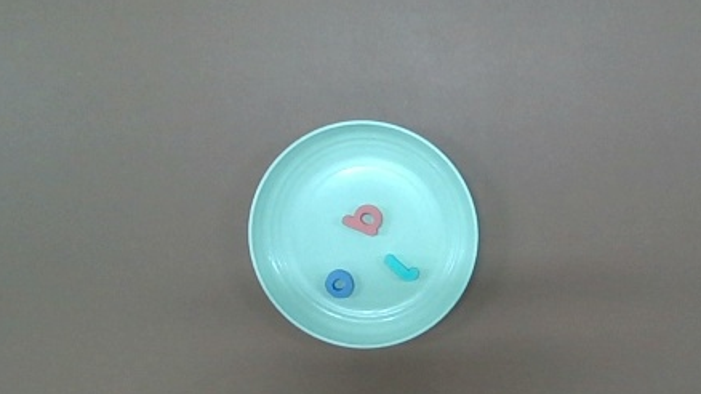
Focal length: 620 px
how wide would u say the green plate is
Answer in cm. Leave out the unit. Answer: 19.5
